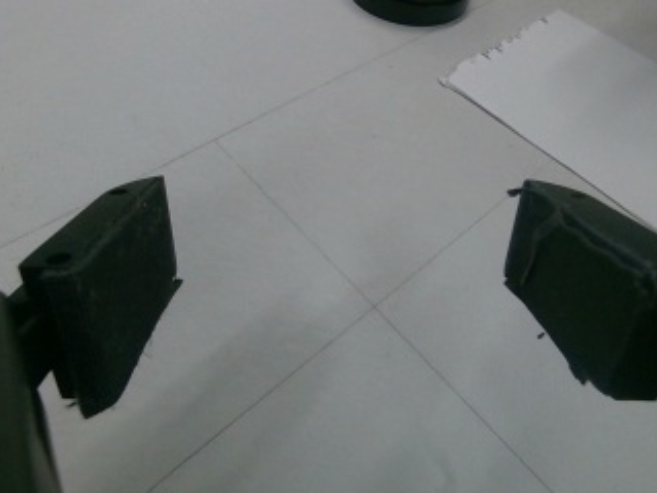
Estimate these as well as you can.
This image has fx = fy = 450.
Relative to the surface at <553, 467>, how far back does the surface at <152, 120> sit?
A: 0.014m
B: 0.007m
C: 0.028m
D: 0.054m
D

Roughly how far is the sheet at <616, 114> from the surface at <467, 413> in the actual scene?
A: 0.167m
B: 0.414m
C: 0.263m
A

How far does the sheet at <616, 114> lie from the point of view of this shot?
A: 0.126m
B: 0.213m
B

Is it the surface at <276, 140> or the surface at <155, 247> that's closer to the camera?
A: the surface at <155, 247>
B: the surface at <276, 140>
A

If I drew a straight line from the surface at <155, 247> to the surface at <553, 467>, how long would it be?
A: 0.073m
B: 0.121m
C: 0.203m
B

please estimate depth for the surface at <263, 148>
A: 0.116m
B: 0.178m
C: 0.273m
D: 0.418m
B

